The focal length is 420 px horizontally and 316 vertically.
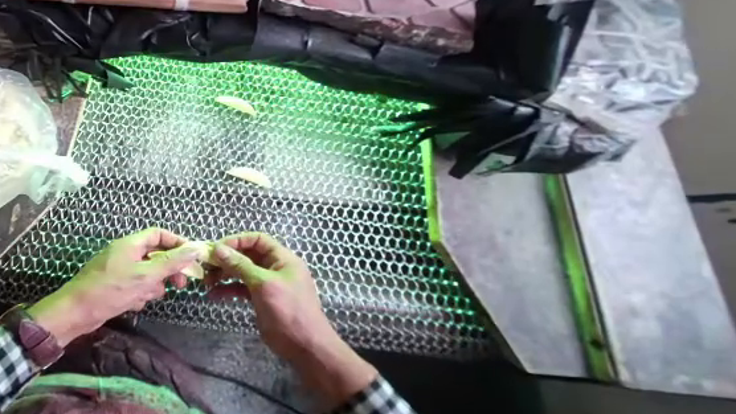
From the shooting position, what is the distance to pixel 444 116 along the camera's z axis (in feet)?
1.71

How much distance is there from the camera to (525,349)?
0.60 m

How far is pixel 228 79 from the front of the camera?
51.5 cm

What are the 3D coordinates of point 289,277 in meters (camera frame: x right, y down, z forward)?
(-0.062, 0.080, 0.393)

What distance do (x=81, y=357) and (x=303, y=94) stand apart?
1.670ft

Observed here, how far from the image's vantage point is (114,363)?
1.516ft

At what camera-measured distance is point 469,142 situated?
20.90 inches

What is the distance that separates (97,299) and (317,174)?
0.33 metres

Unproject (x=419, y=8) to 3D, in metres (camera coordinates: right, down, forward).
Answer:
(0.054, -0.232, 0.408)

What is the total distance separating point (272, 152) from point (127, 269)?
27.5 centimetres

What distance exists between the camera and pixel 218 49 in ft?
1.13

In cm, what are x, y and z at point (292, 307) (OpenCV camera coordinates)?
(-5.7, 10.6, 37.7)

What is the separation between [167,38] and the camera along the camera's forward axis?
319mm

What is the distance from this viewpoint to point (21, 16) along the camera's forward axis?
0.809 feet

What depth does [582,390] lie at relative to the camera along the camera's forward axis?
4.405 ft
